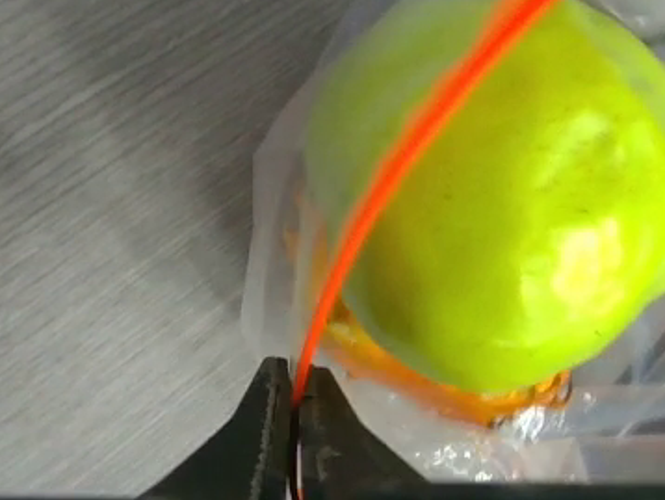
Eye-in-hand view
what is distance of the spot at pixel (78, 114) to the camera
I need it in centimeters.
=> Depth: 20.6 cm.
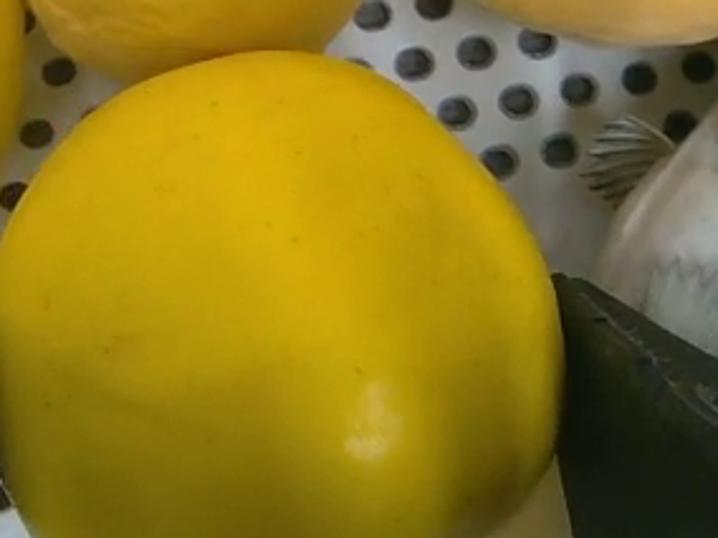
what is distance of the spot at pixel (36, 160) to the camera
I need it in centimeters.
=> Depth: 17.1 cm.
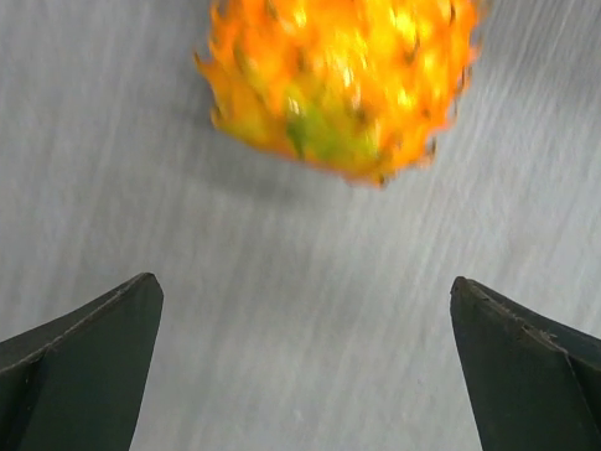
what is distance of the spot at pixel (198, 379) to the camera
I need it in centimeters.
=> Depth: 26.6 cm.
